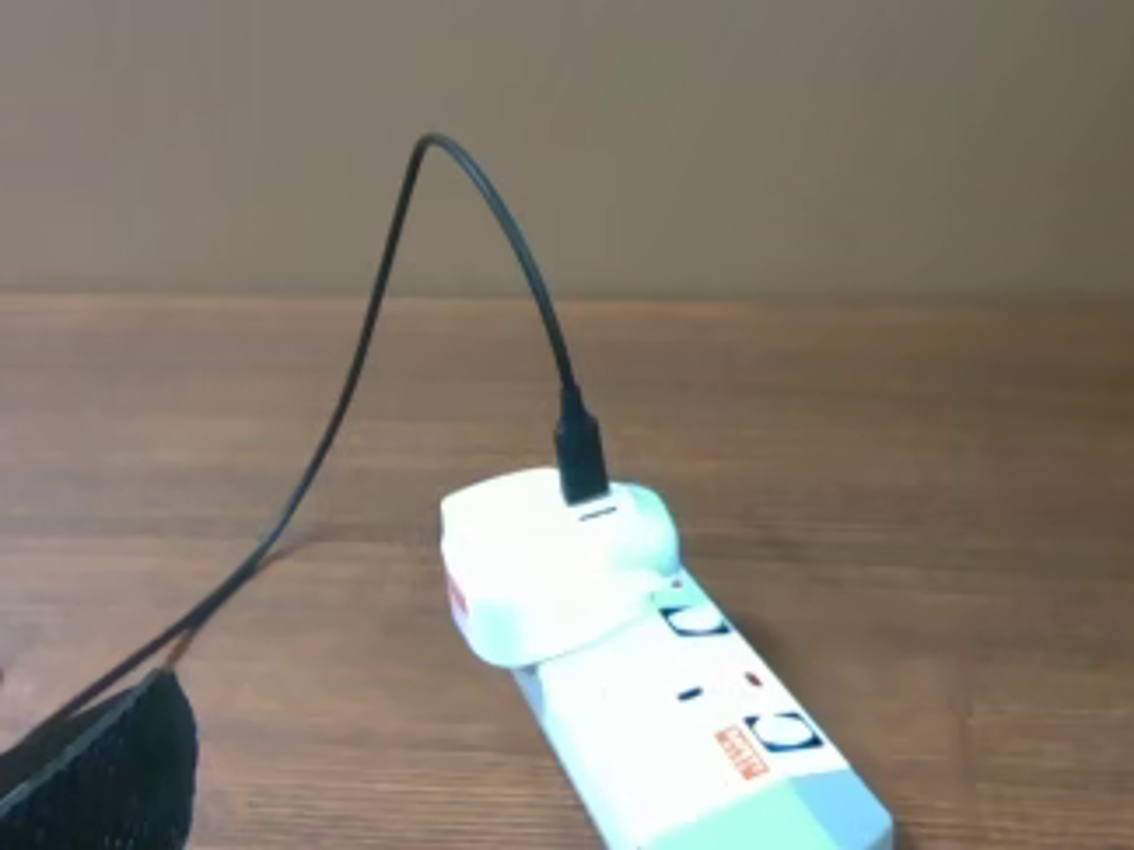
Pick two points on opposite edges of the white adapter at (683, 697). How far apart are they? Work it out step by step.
Actual size ≈ 6.4 cm
Edges: (567, 772), (753, 654)
Size in pixels = √((753 − 567)² + (772 − 654)²) = 220 px
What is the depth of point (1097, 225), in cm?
62.5
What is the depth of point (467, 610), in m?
0.336
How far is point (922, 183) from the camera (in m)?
0.618
